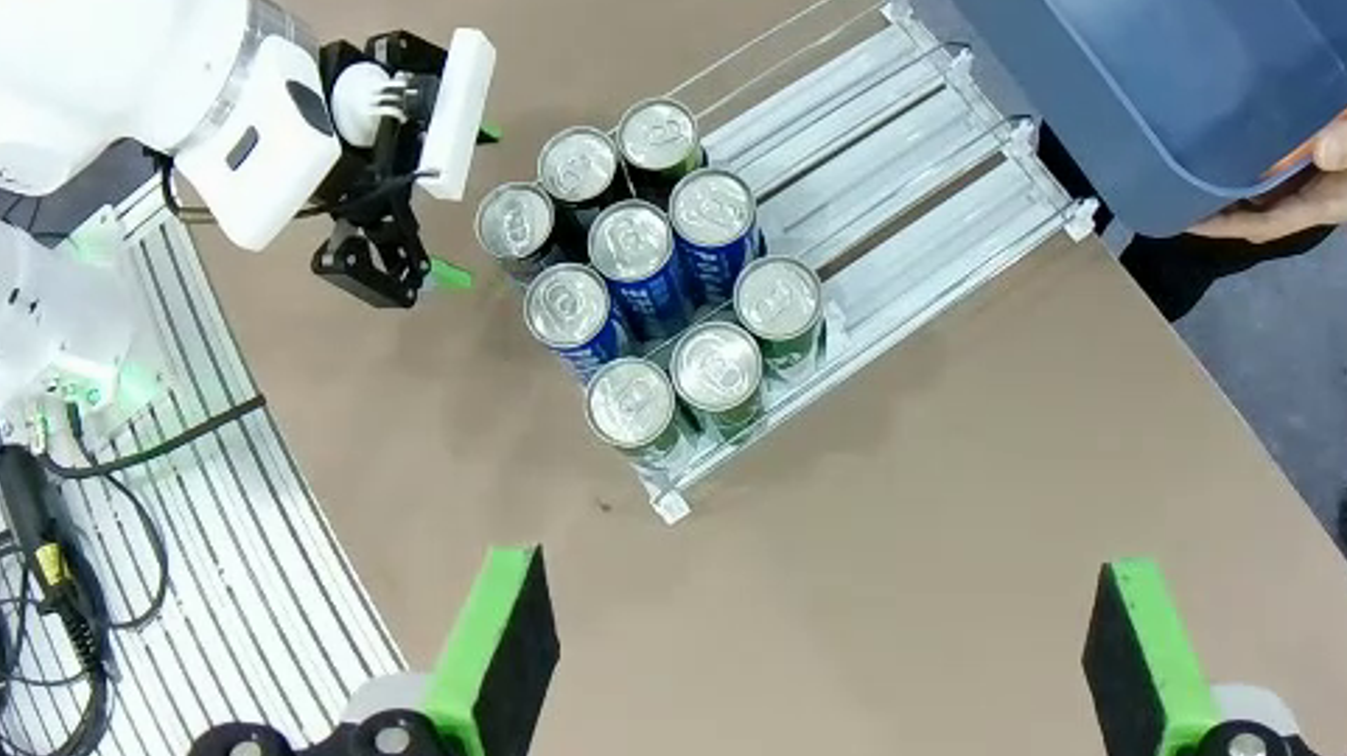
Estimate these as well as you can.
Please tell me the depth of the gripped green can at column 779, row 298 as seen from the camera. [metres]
0.579 m
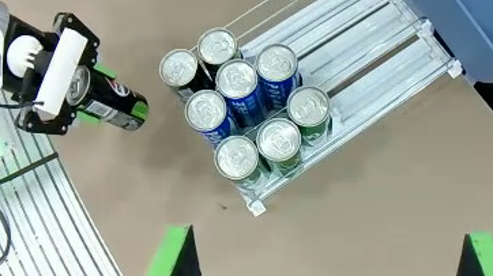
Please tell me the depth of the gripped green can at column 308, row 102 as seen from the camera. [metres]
0.579 m
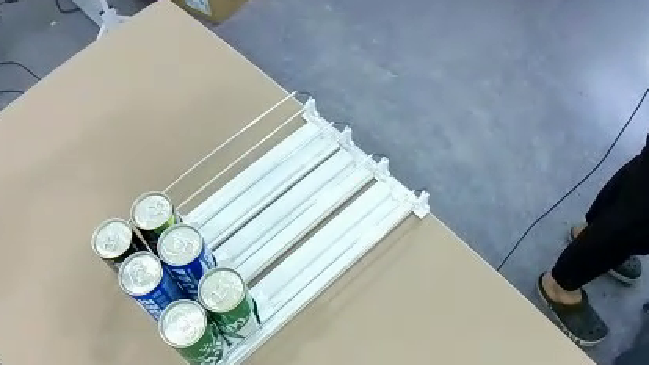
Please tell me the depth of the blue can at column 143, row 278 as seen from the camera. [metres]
0.591 m
